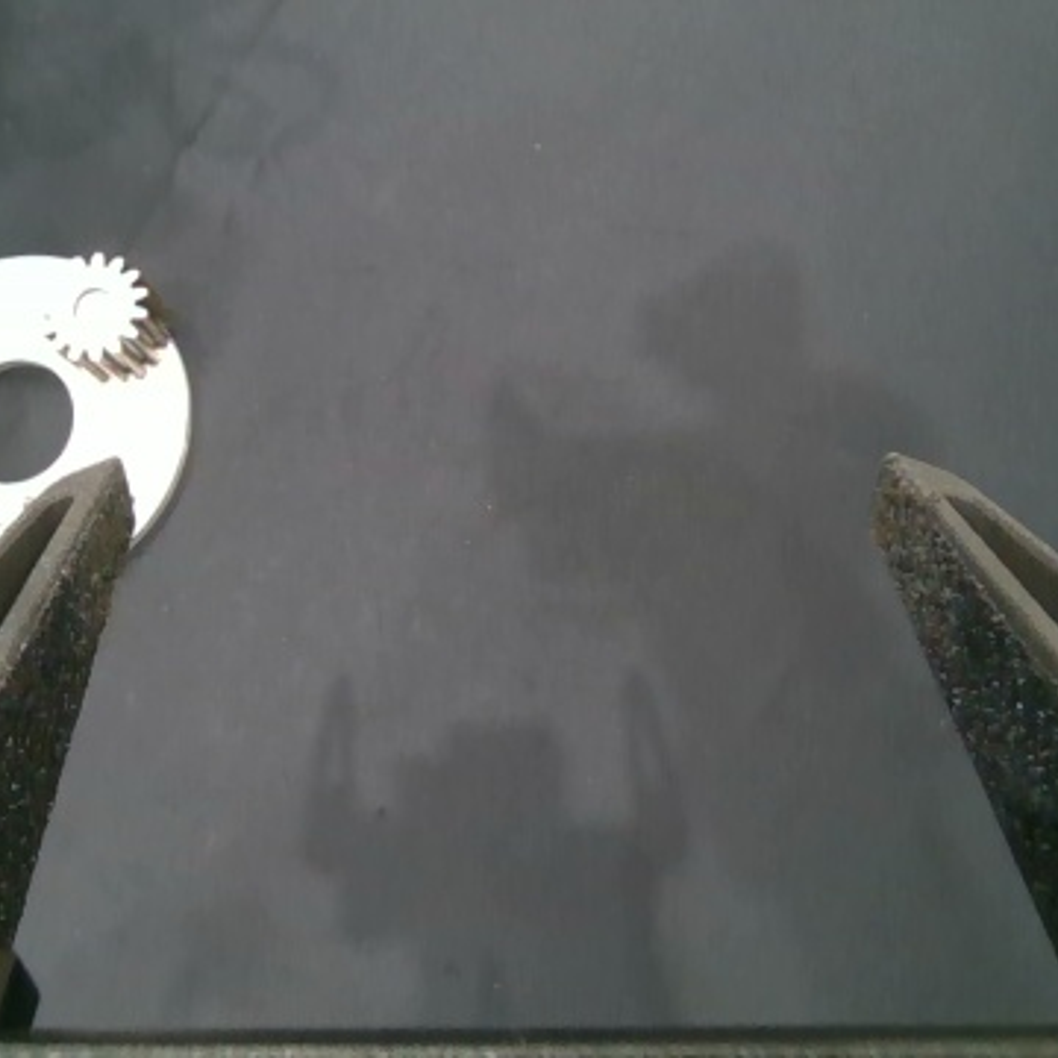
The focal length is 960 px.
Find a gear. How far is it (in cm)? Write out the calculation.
Location: (110, 336)
Edge pixels: (85, 366), (137, 274)
Apparent size = √((137 − 85)² + (366 − 274)²) = 106 px
Physical size ≈ 4.2 cm
Depth = focal length × physical size / apparent size = 960 × 4.2 / 106 = 38.0 cm
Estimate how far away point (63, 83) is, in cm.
40.7
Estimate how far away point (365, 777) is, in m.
0.345
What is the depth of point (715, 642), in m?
0.344
